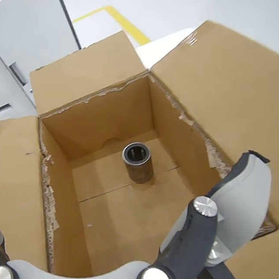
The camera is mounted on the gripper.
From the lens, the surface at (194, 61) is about 35.4 cm away.
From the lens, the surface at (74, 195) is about 42.5 cm away.
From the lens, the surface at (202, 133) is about 30.6 cm away.
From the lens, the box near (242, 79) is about 30.1 cm away.
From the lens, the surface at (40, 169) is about 29.9 cm away.
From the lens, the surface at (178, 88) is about 34.6 cm away.
